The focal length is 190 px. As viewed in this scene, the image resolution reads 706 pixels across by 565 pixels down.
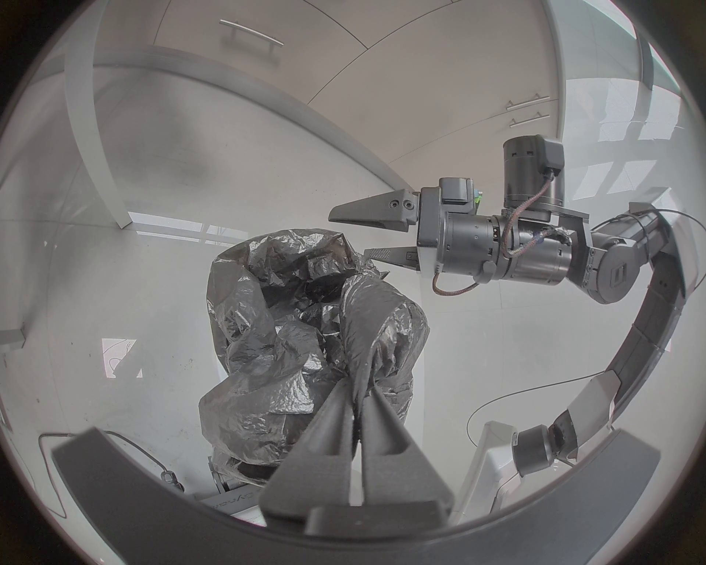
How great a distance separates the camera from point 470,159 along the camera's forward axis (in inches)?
23.35

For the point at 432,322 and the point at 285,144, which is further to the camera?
the point at 432,322

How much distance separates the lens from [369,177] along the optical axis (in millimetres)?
780

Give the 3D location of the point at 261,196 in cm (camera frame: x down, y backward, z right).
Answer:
(-21.4, -41.7, -22.5)

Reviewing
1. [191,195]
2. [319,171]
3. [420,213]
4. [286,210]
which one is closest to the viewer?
[420,213]

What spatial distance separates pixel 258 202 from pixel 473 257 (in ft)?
1.503

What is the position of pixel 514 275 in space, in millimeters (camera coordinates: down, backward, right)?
(-7, -136, 143)

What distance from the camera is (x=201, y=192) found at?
313 mm

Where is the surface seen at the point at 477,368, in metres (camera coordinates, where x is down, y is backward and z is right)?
(0.394, -0.740, 0.579)

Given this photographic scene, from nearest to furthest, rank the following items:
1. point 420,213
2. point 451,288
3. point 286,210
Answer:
point 420,213
point 286,210
point 451,288

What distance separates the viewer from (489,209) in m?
0.741

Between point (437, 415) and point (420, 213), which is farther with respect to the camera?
point (437, 415)

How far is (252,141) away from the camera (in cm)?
40.1

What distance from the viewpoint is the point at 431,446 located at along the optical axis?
0.822m

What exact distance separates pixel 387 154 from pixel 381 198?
647 mm

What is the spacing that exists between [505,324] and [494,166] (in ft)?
2.216

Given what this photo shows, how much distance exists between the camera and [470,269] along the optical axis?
14.9 centimetres

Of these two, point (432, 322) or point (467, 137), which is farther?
point (432, 322)

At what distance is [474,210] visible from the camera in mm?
157

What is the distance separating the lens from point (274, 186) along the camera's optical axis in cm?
44.6

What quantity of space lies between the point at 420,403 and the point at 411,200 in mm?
1073

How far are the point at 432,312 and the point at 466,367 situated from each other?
31.7cm

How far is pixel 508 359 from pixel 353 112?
3.569 feet
